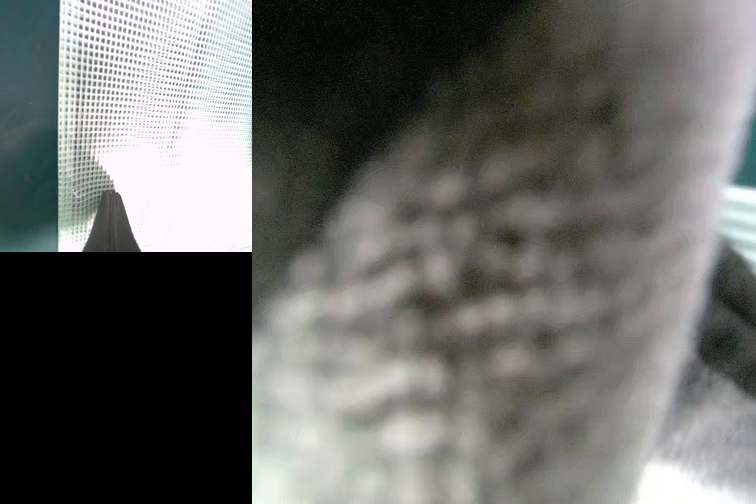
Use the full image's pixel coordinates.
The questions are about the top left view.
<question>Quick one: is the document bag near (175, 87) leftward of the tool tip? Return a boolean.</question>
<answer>false</answer>
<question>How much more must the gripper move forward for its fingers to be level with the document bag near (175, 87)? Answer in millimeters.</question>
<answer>25 mm</answer>
